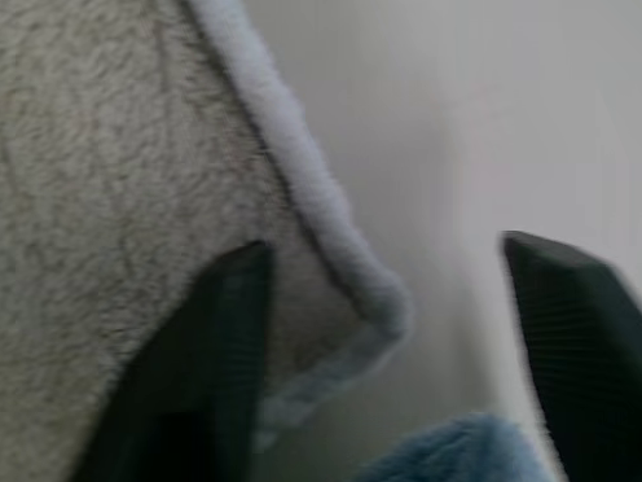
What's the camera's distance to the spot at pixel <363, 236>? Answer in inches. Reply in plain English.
4.1 inches from the camera.
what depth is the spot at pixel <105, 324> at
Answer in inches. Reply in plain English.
It's 3.4 inches away.
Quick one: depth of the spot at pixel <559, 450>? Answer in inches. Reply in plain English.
The spot at pixel <559, 450> sits about 3.1 inches away.
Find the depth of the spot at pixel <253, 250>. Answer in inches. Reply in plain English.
Roughly 3.5 inches.
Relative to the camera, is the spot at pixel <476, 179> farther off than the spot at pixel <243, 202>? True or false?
True.
